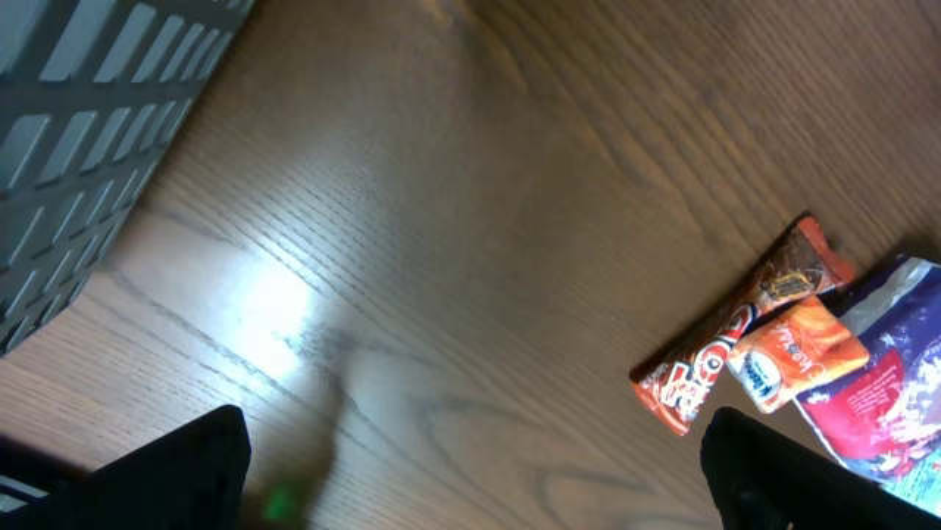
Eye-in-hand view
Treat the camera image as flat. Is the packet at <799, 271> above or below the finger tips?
above
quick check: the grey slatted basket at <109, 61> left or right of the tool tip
left
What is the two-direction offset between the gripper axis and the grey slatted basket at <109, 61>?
left 10.4 cm and up 6.5 cm
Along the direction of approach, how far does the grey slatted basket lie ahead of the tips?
7.7 cm
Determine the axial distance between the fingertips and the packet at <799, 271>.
21.9 cm
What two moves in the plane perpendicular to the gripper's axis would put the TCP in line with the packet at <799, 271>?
right 22.2 cm and down 7.4 cm
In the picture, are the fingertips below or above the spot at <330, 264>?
below
